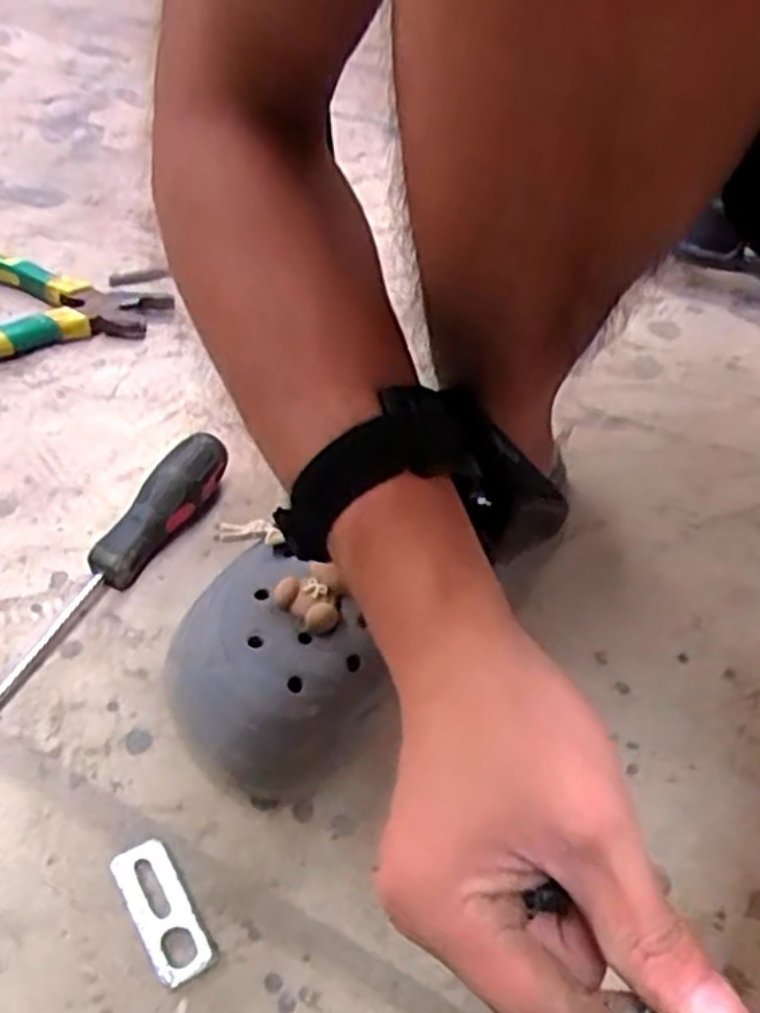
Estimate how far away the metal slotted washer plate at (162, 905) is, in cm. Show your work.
Opposite edges: (131, 847), (194, 978)
Real span ~ 6.2 cm
Apparent span = sqrt((194 - 131)**2 + (978 - 847)**2) = 145 px
Focal length ~ 860 px
Distance from the camera = focal length * real span / apparent span = 860 * 6.2 / 145 = 36.8 cm
